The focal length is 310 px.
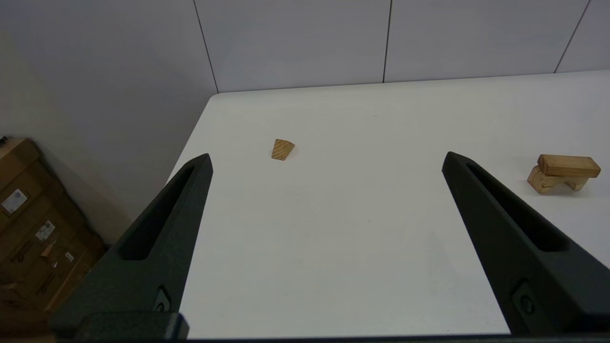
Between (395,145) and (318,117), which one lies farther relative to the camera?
(318,117)

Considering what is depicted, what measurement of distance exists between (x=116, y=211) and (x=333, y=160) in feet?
2.988

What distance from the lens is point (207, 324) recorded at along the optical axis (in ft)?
1.050

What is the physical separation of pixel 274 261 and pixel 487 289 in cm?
24.1

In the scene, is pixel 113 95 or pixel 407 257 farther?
pixel 113 95

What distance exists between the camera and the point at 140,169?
927mm

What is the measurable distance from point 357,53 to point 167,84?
457 mm

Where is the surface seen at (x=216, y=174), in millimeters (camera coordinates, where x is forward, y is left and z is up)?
(508, 154, 2)

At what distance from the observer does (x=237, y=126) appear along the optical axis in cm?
61.8

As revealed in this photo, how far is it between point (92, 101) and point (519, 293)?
0.949 m

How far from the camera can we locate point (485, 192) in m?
0.096

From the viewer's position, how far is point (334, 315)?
0.320 meters

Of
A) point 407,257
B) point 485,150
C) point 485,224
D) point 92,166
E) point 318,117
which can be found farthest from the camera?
point 92,166

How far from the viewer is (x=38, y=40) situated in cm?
67.7

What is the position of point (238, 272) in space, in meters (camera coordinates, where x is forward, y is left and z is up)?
(0.365, 0.085, -0.115)

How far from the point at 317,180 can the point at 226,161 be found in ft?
0.552

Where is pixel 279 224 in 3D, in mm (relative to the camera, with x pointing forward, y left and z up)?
(418, 40, -66)

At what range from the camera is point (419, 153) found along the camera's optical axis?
517 millimetres

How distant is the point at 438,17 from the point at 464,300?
22.28 inches

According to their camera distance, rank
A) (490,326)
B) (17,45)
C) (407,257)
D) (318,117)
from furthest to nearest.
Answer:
(17,45), (318,117), (407,257), (490,326)

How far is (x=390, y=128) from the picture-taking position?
0.580 m

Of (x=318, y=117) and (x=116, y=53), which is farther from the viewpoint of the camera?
(x=116, y=53)

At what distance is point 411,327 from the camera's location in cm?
30.6
